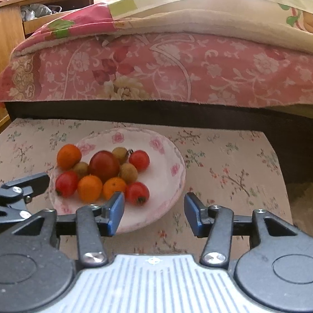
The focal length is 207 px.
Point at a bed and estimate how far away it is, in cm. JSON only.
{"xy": [179, 67], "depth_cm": 31.6}
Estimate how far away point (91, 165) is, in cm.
26.6
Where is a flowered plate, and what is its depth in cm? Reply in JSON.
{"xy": [174, 175], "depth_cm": 26.5}
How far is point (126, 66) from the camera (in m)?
0.335
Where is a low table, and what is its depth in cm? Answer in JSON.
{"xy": [229, 167], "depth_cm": 29.2}
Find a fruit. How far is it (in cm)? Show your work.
Position in the image: (103, 175)
Edges: (91, 157), (118, 173)
Size in pixels = sqrt((118 - 91)^2 + (173 - 157)^2) = 31 px
Real size: about 4.2 cm
Distance from the camera = focal length * real size / size in pixels = 207 * 4.2 / 31 = 28.0 cm
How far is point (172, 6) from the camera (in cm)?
28.5
